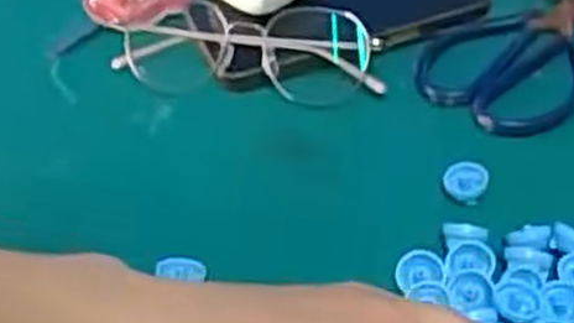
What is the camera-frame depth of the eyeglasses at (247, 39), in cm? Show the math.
Opposite edges: (110, 65), (387, 86)
Physical span across the view ~ 13.2 cm
Span in pixels = sqrt((387 - 110)**2 + (86 - 65)**2) = 278 px
Focal length ~ 940 px
Distance from the camera = focal length * physical span / span in pixels = 940 * 13.2 / 278 = 44.6 cm
